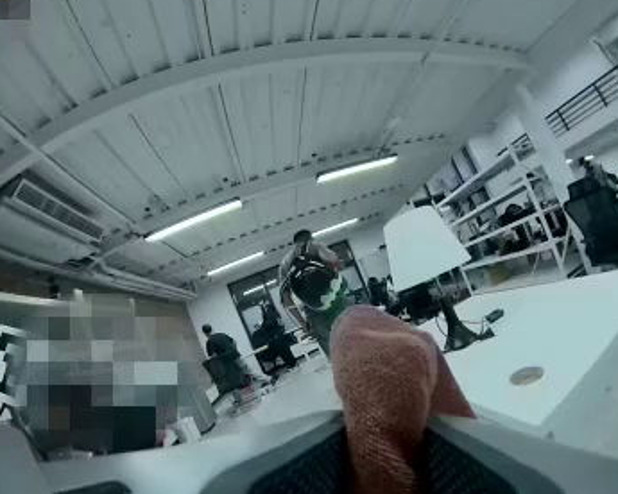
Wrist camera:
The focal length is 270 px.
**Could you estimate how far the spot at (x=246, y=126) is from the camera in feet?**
8.8

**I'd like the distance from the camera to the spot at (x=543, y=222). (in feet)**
7.5

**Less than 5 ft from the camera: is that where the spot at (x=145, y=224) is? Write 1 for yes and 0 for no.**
0

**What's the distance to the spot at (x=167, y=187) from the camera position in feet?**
10.1

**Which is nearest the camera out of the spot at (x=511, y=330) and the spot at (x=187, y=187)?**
spot at (x=511, y=330)

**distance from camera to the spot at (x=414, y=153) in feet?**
13.0

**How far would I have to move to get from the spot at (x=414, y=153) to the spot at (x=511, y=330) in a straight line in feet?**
13.2

